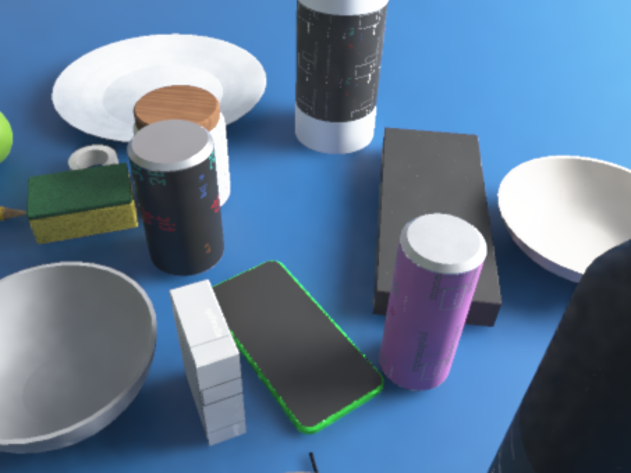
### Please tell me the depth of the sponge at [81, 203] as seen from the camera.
roughly 546 millimeters

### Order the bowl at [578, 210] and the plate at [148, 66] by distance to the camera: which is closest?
the bowl

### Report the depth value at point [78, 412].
roughly 432 millimeters

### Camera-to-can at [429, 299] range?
roughly 386 millimeters

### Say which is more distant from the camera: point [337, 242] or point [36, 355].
point [337, 242]

